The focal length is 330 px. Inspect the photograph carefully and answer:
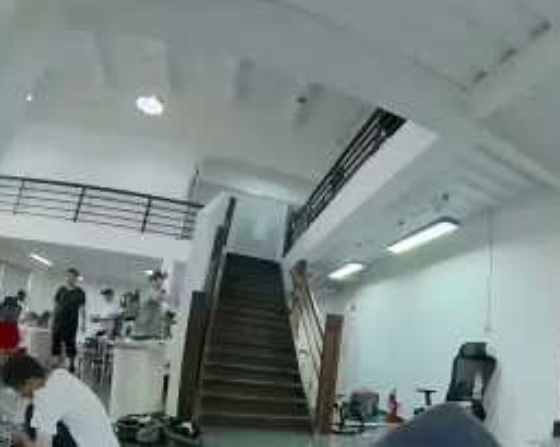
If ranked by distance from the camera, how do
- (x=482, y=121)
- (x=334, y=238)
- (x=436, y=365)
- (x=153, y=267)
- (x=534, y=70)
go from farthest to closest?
(x=153, y=267) > (x=334, y=238) > (x=436, y=365) > (x=482, y=121) > (x=534, y=70)

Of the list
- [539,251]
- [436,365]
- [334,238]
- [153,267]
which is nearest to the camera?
[539,251]

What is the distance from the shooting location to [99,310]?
687.2cm

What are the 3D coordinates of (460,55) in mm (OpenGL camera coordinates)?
(953, 1053, -1766)

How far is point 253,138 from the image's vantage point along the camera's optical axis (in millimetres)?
7722

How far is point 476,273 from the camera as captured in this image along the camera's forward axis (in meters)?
2.96

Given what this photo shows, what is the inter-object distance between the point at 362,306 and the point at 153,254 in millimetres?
4520

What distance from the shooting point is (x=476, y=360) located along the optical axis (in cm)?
247.4

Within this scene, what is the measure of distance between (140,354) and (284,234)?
5120 millimetres

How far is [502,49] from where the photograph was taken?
5.309 feet

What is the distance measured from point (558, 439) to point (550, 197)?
205.1cm

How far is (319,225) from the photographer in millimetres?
4846

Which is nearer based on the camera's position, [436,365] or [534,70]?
[534,70]

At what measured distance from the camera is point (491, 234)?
9.544 feet

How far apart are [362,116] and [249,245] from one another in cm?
355.7

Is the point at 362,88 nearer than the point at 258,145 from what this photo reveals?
Yes

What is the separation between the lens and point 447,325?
3.15 metres

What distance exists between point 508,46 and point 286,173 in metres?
6.41

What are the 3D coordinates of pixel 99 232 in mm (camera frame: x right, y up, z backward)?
(-3861, -10, -7285)

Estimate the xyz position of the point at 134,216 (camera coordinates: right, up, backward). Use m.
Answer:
(-3.112, 0.242, -7.446)

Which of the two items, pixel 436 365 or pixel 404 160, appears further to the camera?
pixel 436 365

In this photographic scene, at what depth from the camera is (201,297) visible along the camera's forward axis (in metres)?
3.23

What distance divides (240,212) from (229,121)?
1983 mm
